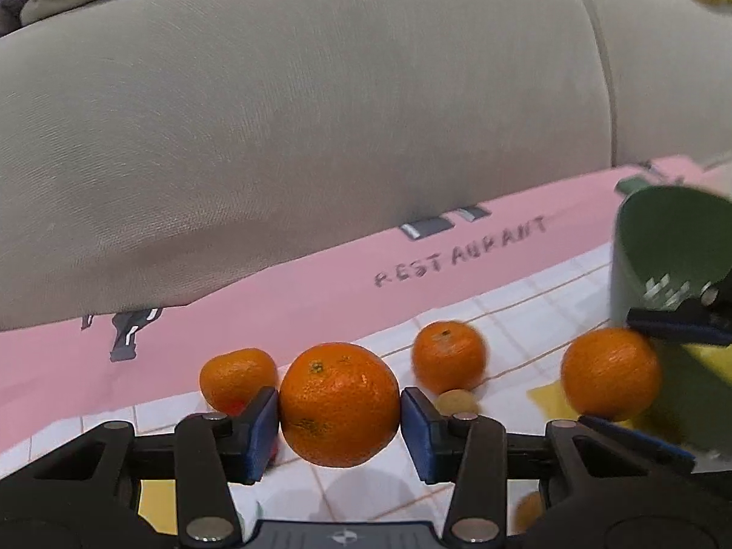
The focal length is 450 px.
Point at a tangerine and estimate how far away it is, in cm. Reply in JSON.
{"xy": [340, 392], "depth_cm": 13.7}
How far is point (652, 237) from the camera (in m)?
0.266
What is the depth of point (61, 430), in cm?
24.5
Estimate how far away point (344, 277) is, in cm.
34.9
